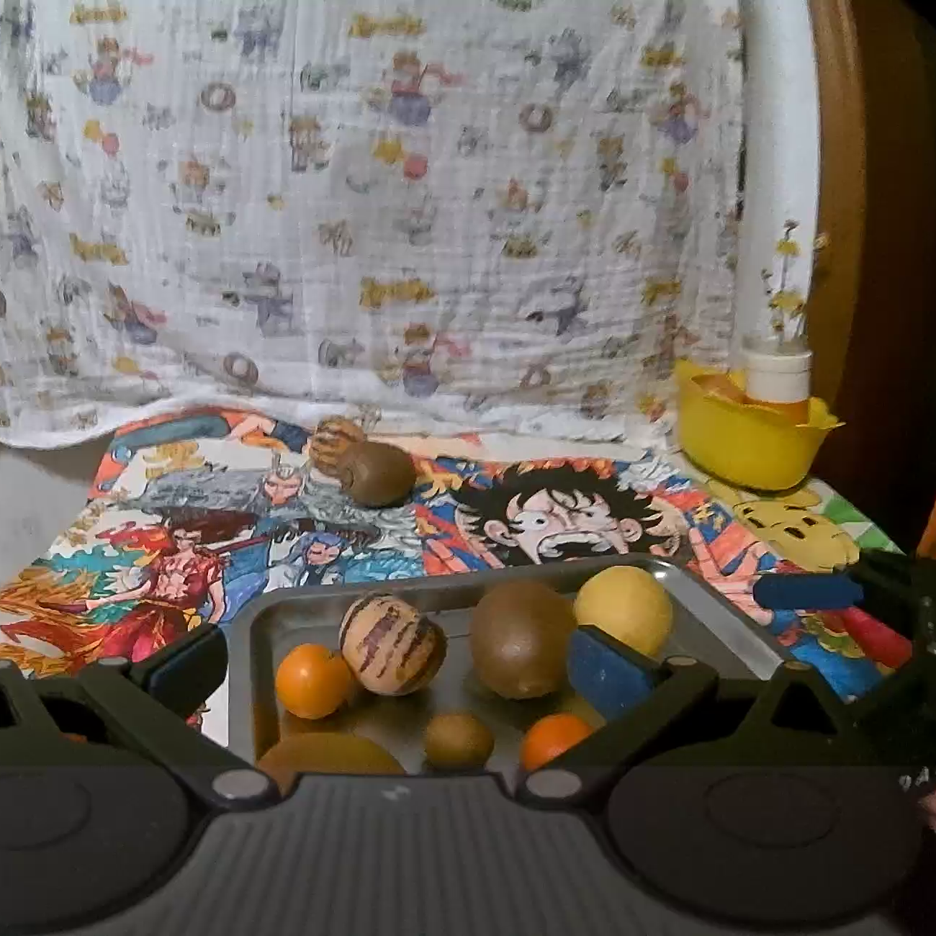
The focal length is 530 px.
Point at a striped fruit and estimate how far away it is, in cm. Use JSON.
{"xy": [393, 646], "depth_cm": 23.1}
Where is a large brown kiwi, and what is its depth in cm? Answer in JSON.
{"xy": [520, 639], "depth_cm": 23.4}
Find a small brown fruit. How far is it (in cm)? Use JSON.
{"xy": [458, 739], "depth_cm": 20.2}
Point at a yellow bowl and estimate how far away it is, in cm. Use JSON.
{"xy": [746, 440], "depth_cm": 45.3}
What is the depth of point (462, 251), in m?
0.484
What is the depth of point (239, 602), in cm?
30.0
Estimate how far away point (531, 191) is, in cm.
46.0
